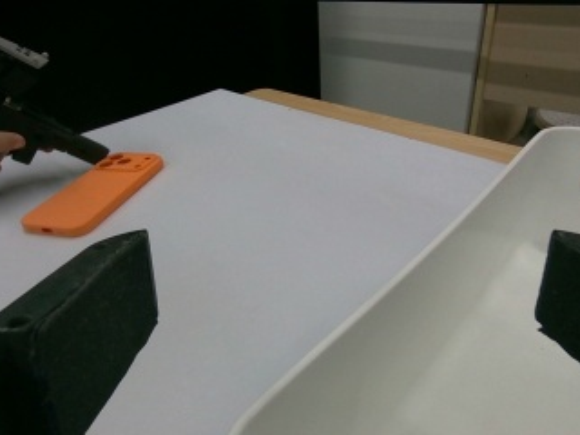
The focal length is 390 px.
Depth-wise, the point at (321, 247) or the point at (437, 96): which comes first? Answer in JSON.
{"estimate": "point at (321, 247)"}
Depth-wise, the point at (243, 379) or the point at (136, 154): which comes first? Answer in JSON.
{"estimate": "point at (243, 379)"}
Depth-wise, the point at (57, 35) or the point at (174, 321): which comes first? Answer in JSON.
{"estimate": "point at (174, 321)"}
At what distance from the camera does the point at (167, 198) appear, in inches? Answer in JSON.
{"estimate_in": 16}
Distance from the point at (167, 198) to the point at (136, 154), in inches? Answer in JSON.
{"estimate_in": 4}
